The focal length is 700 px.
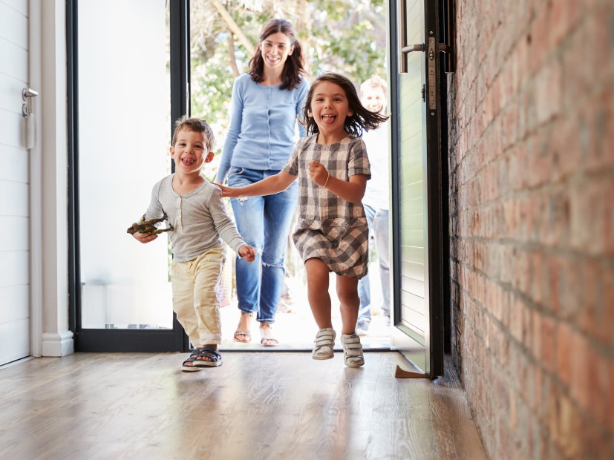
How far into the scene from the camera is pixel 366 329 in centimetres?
422

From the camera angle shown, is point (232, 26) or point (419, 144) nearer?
point (419, 144)

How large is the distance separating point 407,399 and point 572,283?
4.94 ft

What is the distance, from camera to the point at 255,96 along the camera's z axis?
3703 millimetres

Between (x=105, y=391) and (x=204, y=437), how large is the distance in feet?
2.42

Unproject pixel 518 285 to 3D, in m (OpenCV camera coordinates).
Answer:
(0.34, 0.09, 1.13)

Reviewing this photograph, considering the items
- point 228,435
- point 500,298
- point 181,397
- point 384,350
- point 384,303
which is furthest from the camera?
point 384,303

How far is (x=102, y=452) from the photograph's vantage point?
64.8 inches

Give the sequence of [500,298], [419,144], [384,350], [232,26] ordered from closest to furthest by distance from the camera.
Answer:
[500,298] → [419,144] → [384,350] → [232,26]

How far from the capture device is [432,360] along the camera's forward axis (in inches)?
96.9

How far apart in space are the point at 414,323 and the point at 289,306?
3.16 m

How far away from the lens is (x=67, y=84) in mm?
3330

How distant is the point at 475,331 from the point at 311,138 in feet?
4.65

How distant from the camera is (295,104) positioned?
3.73 m

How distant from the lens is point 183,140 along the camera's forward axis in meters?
2.93

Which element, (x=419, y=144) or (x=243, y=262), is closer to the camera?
(x=419, y=144)

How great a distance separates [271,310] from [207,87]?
147 inches

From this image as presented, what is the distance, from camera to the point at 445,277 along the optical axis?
302cm

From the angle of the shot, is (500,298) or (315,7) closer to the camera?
(500,298)

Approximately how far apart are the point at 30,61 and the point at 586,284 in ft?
10.1

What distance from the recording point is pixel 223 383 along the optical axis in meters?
2.50

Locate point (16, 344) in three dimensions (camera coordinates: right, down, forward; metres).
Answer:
(-1.27, 0.50, 3.07)

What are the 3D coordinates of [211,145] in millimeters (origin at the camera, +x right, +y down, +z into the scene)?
(-412, -366, 3040)
